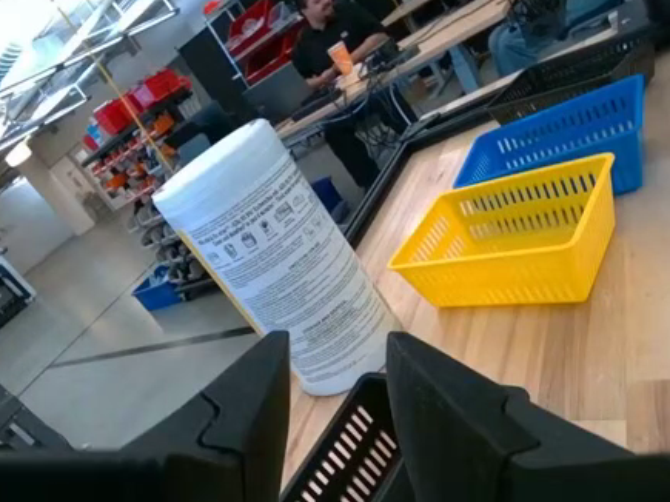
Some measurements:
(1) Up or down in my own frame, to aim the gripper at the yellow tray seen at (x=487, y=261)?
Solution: Down
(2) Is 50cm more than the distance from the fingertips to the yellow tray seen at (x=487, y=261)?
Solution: Yes
